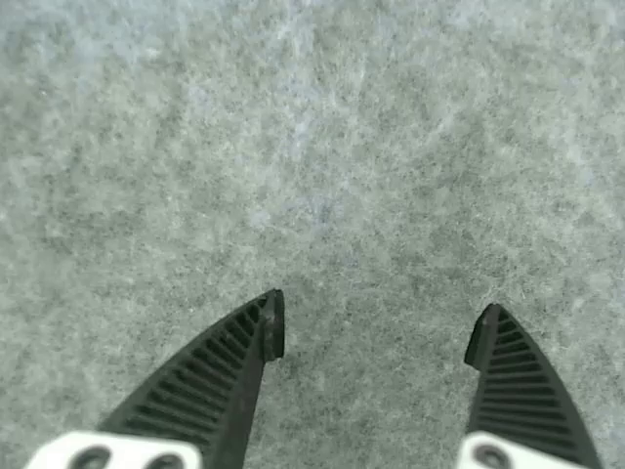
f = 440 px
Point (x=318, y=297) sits 13.5 centimeters from the camera.
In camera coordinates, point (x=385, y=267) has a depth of 14.1 centimeters.
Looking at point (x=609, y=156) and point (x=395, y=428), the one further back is point (x=609, y=156).
